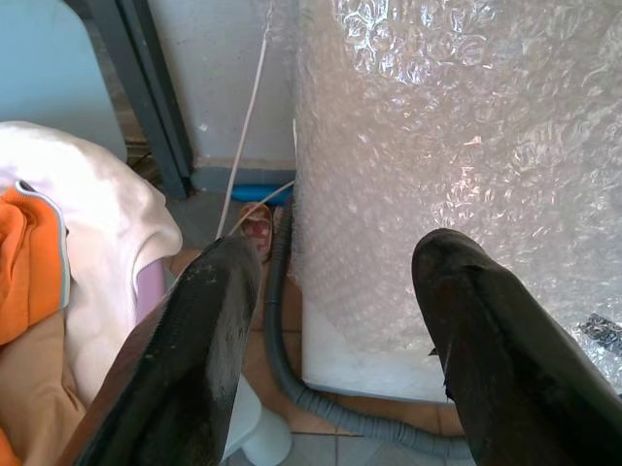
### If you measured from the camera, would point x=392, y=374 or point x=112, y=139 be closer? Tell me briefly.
The closer one is point x=112, y=139.

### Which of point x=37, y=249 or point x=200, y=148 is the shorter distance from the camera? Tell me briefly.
Going with point x=37, y=249.

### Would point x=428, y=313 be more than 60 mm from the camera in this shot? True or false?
True

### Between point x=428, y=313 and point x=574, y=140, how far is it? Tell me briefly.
Estimated: 119 mm.

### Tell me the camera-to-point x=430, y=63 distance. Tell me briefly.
Depth: 156 mm.

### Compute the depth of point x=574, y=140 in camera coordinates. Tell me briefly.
161 mm.

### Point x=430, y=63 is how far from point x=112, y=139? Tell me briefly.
About 361 mm, straight-line.

